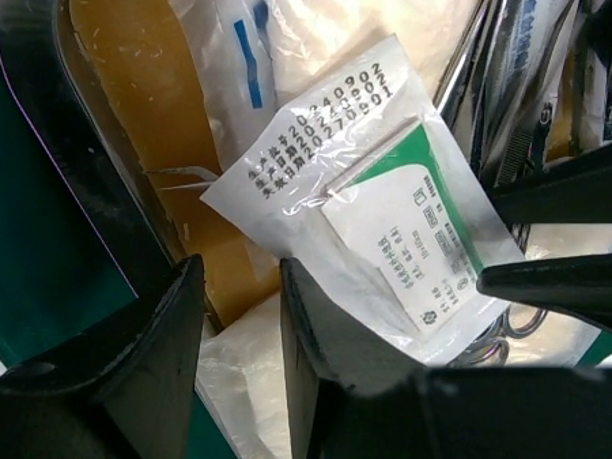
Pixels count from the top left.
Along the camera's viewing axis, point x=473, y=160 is 0.17 m out.
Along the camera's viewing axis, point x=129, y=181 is 0.13 m out.
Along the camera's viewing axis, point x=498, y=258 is 0.18 m out.
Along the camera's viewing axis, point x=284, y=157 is 0.13 m out.
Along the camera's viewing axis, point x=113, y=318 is 0.10 m out.
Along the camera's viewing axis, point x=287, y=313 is 0.11 m out.
